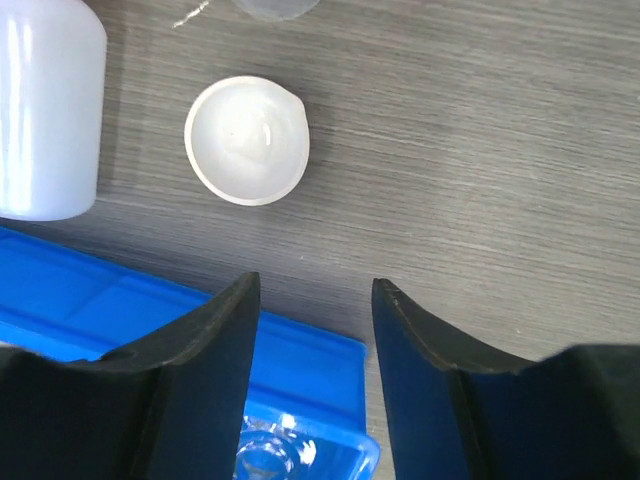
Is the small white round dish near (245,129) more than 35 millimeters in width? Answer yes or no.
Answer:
Yes.
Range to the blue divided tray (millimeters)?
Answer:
About 208 millimeters.
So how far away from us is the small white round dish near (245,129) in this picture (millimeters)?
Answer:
About 206 millimeters.
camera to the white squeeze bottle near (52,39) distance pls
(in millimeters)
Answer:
About 173 millimeters.
